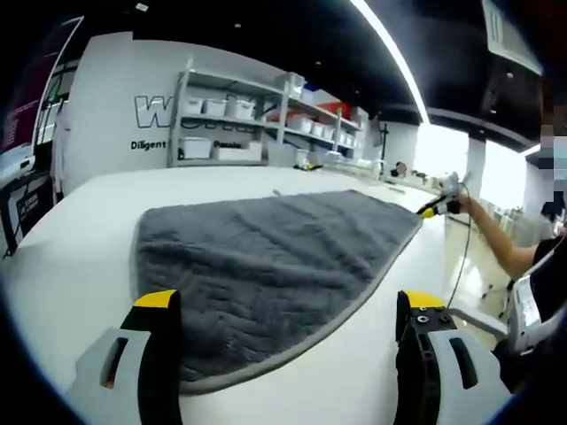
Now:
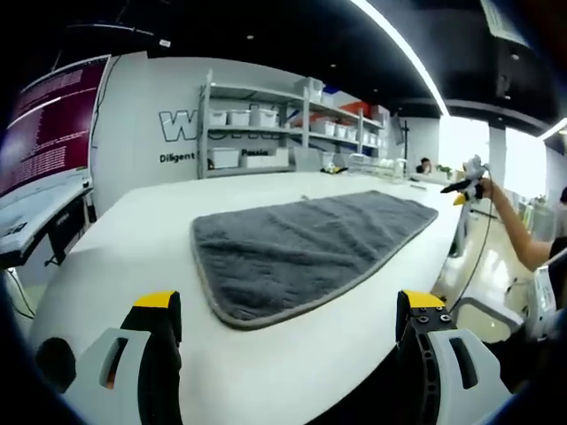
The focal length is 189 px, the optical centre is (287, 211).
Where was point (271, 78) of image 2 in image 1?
[253, 70]
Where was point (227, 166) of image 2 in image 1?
[198, 157]
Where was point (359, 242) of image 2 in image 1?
[346, 252]
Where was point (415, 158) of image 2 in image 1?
[391, 162]
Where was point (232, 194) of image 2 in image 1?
[195, 185]
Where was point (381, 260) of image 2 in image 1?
[376, 278]
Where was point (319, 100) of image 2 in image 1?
[298, 96]
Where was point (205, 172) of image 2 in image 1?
[175, 161]
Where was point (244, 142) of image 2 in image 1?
[218, 133]
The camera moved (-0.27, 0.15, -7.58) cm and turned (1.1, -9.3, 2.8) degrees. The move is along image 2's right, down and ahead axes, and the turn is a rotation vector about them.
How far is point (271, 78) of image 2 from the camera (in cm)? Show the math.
Same point in image 1: (253, 70)
Lens distortion: too large to triangulate
Depth ≈ 278.6 cm
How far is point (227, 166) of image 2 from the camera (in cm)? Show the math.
Same point in image 1: (198, 157)
Lens distortion: too large to triangulate
Depth ≈ 243.9 cm
